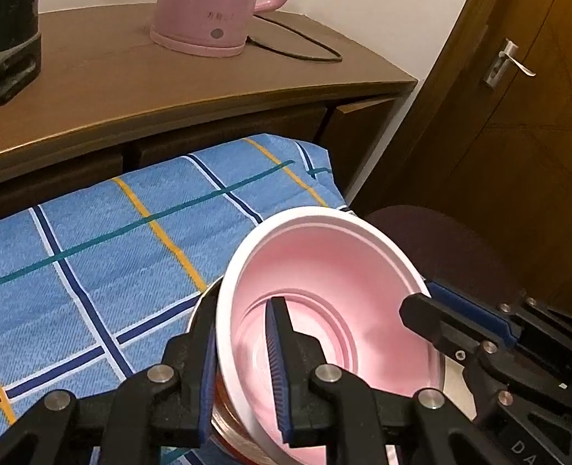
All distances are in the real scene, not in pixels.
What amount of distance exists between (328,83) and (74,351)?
461mm

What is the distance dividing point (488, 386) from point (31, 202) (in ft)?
1.083

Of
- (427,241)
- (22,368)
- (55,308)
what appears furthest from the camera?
(427,241)

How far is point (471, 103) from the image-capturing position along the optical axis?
2.755 ft

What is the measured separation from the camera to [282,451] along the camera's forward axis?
0.089 metres

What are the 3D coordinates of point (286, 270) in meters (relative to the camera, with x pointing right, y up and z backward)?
(0.001, -0.019, -0.167)

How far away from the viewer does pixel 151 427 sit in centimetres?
6.2

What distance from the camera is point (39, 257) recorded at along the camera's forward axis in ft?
0.636

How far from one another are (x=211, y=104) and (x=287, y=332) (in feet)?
0.939

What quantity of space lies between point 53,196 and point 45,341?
0.143 m

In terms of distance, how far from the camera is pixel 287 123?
0.465 metres

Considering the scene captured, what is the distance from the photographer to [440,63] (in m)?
0.675

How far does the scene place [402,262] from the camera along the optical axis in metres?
0.160

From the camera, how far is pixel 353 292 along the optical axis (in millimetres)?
174

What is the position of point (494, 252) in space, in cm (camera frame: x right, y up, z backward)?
(51.1, -5.3, -71.8)

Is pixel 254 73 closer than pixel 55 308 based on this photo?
No

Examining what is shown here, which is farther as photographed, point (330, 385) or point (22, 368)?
point (22, 368)

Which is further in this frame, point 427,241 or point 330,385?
point 427,241

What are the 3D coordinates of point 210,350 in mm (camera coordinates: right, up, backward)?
(-21, -34, -93)

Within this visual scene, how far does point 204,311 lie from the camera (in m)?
0.107

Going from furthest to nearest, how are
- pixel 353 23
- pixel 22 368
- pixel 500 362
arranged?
pixel 353 23 > pixel 22 368 > pixel 500 362

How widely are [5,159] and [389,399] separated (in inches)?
10.97

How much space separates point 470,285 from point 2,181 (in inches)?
28.40
